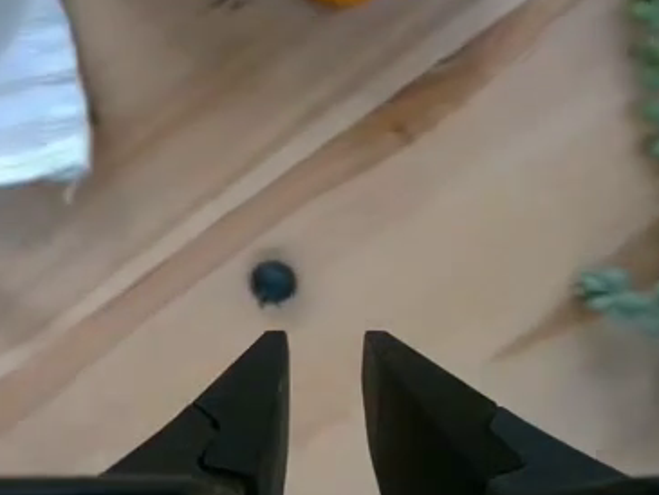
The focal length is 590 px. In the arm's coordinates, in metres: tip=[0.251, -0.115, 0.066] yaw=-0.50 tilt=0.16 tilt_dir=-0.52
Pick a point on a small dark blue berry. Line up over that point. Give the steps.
Small dark blue berry: at (271, 275)
Where the gripper would land: (273, 232)
Gap right in the image ~ -0.001 m
Gap up in the image ~ -0.012 m
Image right, in the arm's axes = (cos(yaw), sin(yaw)) = (cos(-0.50), sin(-0.50)) = (0.878, -0.479)
Image up, in the arm's axes = (-sin(yaw), cos(yaw)) = (0.479, 0.878)
Move = gap right * image right + gap up * image up = -0.001 * (0.878, -0.479) + (-0.012) * (0.479, 0.878) = (-0.007, -0.010) m
New position = tip + move = (0.251, -0.115) + (-0.007, -0.010) = (0.244, -0.125) m
Length of the move = sqrt((-0.007)**2 + (-0.010)**2) = 0.012 m
Lined up to begin with (within 0.02 m)? 0.012 < 0.02, so yes
